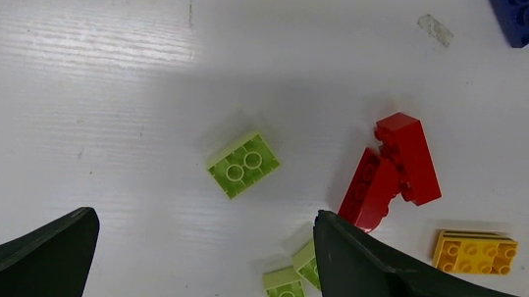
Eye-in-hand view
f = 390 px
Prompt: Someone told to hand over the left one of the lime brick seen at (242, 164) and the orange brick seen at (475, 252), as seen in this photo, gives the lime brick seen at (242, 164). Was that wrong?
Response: no

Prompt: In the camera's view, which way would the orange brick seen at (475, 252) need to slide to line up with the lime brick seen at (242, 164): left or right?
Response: left

